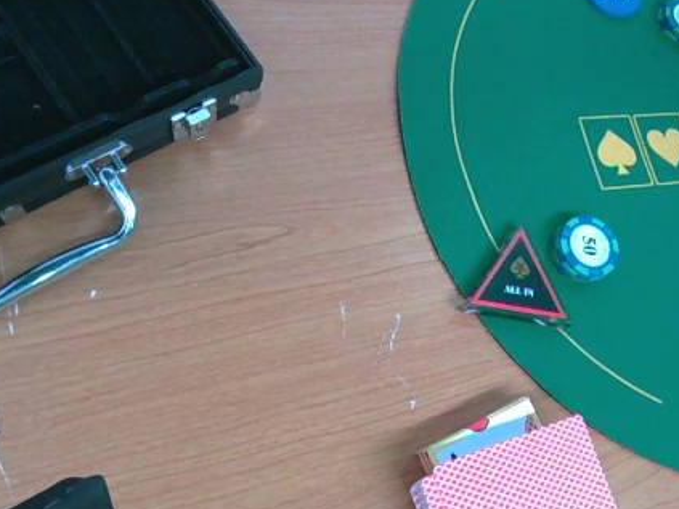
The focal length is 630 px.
the point at (244, 89) depth value - 36.4 centimeters
the point at (230, 293) vs the point at (119, 503) depth delta - 4.5 centimeters
the point at (71, 389) camera depth - 31.4 centimeters
estimated depth of the point at (544, 366) - 35.6 centimeters
d(the point at (230, 293), the point at (520, 12)) - 29.0 centimeters
measured distance the point at (378, 148) to the point at (544, 366) - 16.6 centimeters
camera depth of the point at (520, 12) - 44.8 centimeters
the point at (378, 148) z distance from camera - 39.1 centimeters
